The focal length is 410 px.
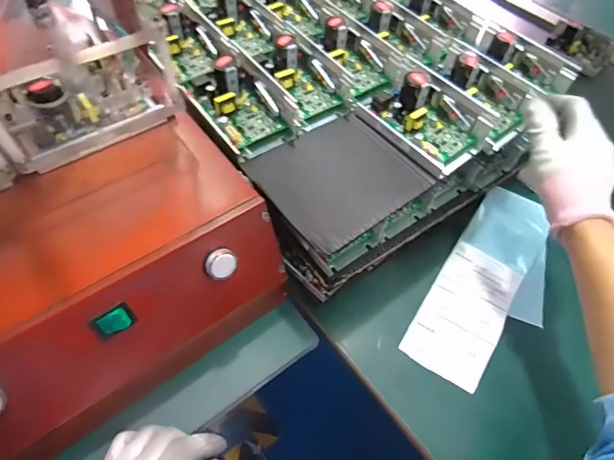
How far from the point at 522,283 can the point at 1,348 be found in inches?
21.73

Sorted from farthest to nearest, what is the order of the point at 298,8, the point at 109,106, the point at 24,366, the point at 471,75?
the point at 298,8 → the point at 471,75 → the point at 109,106 → the point at 24,366

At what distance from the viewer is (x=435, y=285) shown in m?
0.52

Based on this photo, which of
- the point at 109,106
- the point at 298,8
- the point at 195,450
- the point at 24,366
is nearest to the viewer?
the point at 24,366

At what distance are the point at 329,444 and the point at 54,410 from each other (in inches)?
12.33

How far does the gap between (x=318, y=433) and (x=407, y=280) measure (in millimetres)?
224

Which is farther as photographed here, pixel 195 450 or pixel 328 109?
pixel 328 109

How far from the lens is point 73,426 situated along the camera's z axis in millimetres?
373

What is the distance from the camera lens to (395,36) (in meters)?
0.55

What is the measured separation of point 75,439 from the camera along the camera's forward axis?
1.262 ft

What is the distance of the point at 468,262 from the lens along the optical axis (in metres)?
0.54

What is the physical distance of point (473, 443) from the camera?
437mm

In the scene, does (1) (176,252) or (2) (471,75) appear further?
(2) (471,75)

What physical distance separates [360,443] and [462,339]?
174mm

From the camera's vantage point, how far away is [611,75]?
821 mm

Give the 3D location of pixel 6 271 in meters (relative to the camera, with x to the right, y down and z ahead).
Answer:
(-0.244, 0.033, 0.329)

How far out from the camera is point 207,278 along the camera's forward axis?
1.226 ft

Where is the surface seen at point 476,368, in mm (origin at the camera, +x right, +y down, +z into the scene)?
(191, 157, 459)

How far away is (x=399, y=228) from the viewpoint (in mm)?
472

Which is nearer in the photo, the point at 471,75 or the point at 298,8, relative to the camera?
the point at 471,75

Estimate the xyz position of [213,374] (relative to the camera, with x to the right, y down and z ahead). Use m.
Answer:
(-0.102, 0.157, 0.442)

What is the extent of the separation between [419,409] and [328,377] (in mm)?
110

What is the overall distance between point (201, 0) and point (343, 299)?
464 mm
